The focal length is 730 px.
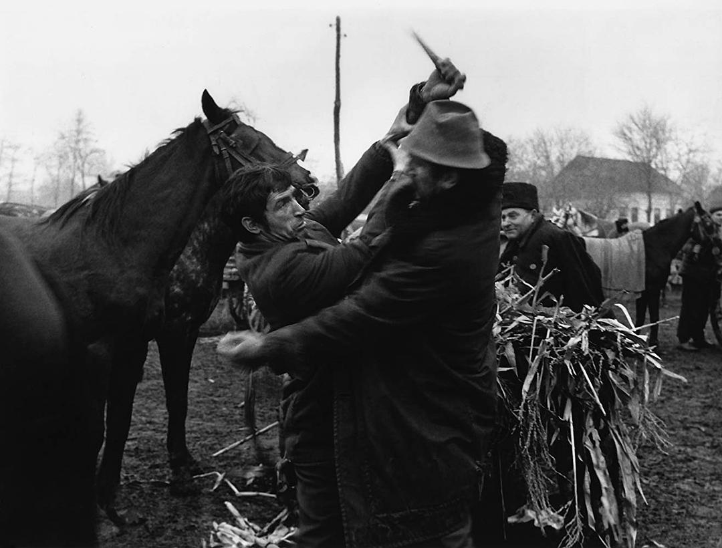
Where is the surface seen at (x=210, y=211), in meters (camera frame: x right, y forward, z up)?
(-0.95, 4.62, 0.39)

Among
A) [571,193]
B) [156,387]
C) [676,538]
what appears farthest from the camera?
[571,193]

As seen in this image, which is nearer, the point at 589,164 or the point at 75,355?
the point at 75,355

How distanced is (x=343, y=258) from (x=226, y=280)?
7.27 m

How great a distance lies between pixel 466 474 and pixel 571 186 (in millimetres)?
40902

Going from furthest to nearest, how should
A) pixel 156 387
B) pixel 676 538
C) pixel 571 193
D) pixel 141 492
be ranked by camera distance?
pixel 571 193 > pixel 156 387 > pixel 141 492 > pixel 676 538

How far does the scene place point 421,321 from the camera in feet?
6.91

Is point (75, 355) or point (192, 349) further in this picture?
point (192, 349)

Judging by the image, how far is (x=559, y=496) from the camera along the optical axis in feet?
12.8

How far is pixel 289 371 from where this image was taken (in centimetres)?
216

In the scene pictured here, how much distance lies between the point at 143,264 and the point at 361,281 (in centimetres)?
184

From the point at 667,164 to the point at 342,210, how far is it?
34499 mm

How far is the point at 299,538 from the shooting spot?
2344 mm

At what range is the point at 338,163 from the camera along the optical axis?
18516 mm

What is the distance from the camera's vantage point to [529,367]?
355 centimetres

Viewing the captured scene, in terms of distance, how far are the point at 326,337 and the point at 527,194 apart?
3658 mm

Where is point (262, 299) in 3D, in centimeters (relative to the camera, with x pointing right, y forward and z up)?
(-30, 223, -8)

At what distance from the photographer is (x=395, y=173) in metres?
2.17

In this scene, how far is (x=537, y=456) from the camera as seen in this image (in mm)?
3520

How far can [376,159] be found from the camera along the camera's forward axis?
9.37 feet

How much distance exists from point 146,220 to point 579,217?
40.9 ft

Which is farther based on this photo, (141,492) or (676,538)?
(141,492)

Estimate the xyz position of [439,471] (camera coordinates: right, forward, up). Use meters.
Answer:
(0.23, 2.10, -0.57)
